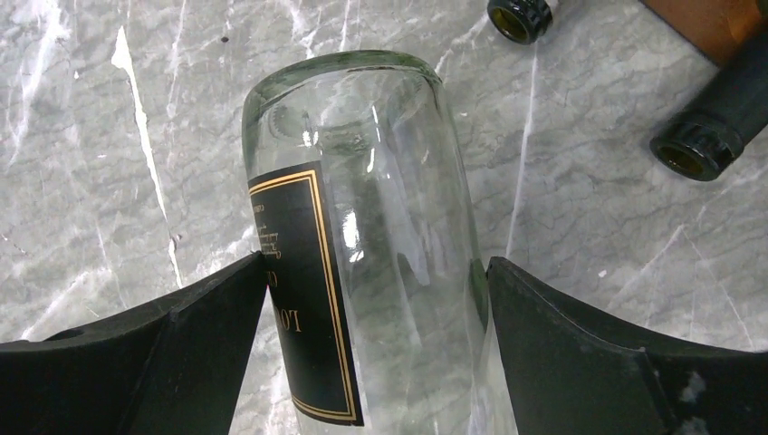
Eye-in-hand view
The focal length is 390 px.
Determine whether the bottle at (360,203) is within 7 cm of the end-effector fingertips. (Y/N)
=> Y
